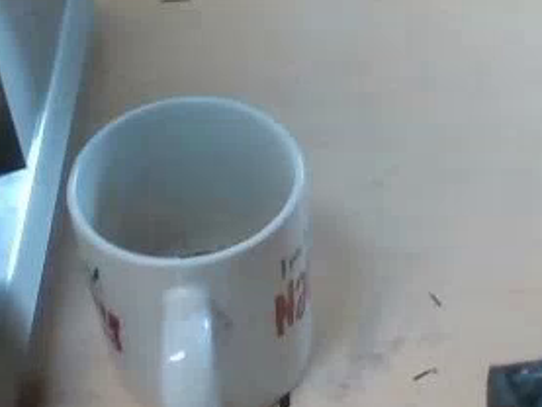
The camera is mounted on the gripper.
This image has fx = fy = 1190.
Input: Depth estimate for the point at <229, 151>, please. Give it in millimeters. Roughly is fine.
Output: 439
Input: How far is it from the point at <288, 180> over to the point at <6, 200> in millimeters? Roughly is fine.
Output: 121
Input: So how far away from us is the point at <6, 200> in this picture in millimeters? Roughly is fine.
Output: 465
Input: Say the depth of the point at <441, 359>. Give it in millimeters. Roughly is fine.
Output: 467
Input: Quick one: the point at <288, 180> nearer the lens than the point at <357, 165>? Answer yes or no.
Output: yes
